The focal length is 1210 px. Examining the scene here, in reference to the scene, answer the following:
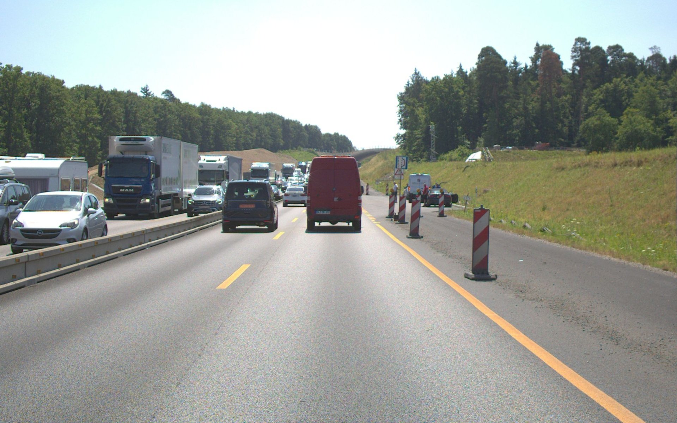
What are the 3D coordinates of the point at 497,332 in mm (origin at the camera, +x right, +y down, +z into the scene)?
(1744, 1353, 13093)

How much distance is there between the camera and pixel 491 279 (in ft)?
67.1

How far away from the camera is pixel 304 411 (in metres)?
8.38

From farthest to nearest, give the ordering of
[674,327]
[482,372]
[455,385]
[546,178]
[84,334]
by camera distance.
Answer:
[546,178] > [674,327] > [84,334] > [482,372] > [455,385]

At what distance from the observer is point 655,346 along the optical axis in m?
12.1

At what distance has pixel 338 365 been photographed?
34.9ft

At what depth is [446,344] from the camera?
1204 cm

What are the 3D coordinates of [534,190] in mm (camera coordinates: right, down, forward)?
(11851, -1017, 72249)

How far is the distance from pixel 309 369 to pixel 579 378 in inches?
89.5

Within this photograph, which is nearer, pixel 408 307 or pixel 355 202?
pixel 408 307

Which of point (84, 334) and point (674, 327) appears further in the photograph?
point (674, 327)

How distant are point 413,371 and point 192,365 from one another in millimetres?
1969

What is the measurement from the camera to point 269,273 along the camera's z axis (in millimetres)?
21991

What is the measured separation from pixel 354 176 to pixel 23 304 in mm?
26285

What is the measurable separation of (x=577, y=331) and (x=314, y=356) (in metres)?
3.57

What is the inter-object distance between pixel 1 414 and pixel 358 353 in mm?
4014

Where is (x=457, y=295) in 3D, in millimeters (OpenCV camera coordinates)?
(1799, 1296, 17916)

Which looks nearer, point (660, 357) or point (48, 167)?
point (660, 357)

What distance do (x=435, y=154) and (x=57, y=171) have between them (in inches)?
850

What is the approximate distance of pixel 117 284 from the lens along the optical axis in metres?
19.2

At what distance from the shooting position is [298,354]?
444 inches

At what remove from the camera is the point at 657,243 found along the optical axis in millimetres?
34615

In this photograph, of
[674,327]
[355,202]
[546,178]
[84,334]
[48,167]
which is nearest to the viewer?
[84,334]
